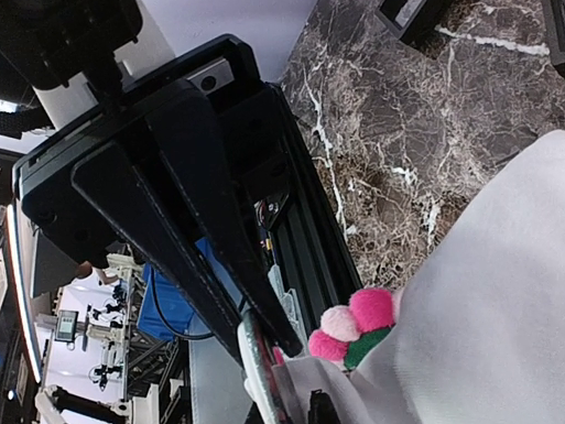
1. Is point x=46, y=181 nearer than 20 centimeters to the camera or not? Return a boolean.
True
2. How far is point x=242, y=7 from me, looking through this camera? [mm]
The depth is 537 millimeters.
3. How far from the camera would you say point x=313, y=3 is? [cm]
54.7 centimeters.
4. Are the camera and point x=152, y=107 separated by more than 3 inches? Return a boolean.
True
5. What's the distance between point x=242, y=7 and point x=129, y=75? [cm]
About 49.9 centimeters.
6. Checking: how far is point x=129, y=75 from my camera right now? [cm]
12.1 centimeters from the camera.
